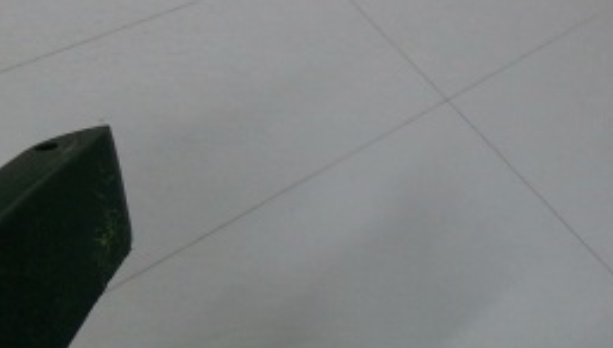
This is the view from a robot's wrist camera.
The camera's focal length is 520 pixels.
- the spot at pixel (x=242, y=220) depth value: 169 mm
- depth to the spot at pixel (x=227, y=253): 163 mm
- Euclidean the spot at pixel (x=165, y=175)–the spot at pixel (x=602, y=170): 160 mm
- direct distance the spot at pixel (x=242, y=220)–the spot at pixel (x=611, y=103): 159 mm
